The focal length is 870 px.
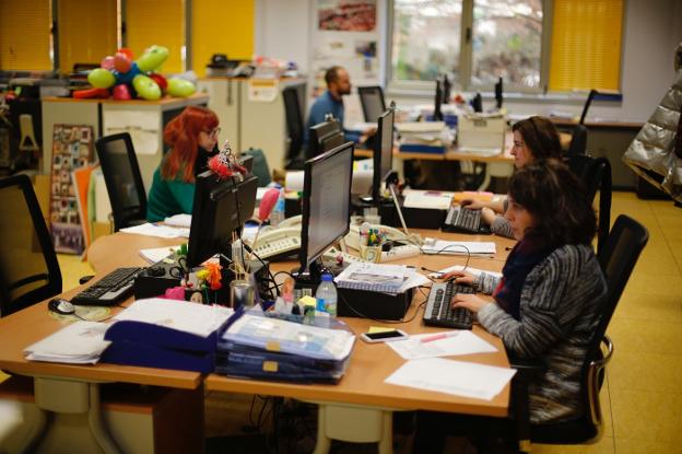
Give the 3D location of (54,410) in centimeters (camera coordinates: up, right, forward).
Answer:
(-52, -81, 246)

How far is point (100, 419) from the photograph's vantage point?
8.08 feet

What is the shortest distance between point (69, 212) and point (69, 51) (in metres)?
4.68

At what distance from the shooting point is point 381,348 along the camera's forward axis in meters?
2.60

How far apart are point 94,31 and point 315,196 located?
8.46 metres

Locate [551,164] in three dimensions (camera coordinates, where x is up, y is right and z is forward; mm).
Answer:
(187, 632, 2627)

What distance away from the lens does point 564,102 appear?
1000 centimetres

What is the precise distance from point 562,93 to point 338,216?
295 inches

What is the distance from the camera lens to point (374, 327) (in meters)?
2.78

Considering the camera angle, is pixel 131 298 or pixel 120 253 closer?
pixel 131 298

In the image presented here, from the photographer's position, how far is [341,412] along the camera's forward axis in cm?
230

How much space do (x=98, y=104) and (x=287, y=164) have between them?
2395mm

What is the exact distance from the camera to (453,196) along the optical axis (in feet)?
16.0

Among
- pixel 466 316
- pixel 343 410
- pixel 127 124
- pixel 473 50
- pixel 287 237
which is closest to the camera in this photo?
pixel 343 410

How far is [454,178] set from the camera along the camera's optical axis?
795 centimetres

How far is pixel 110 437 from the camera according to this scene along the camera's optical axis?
98.2 inches

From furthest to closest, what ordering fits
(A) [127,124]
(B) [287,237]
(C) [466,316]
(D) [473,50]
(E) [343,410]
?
1. (D) [473,50]
2. (A) [127,124]
3. (B) [287,237]
4. (C) [466,316]
5. (E) [343,410]

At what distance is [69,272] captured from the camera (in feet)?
19.6

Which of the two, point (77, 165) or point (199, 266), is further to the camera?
point (77, 165)

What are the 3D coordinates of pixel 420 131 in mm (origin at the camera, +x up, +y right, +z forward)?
(747, 622, 6867)

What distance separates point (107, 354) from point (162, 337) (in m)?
0.18

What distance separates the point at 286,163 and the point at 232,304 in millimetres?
6044
